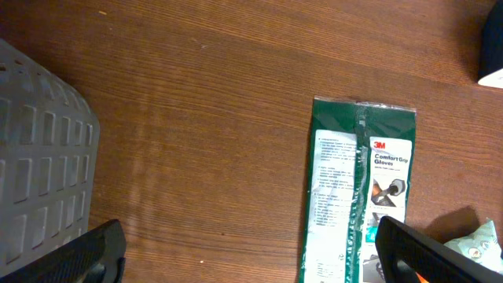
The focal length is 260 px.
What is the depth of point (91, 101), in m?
0.306
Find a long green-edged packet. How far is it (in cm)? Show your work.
Location: (364, 130)
Edges: (307, 190), (407, 198)
Size in pixels = √((407 − 307)² + (198 − 190)²) = 100 px
Physical size ≈ 13.0 cm
Distance from the camera = focal length × physical size / size in pixels = 260 × 13.0 / 100 = 33.8 cm
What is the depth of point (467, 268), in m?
0.063
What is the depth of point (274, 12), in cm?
33.5
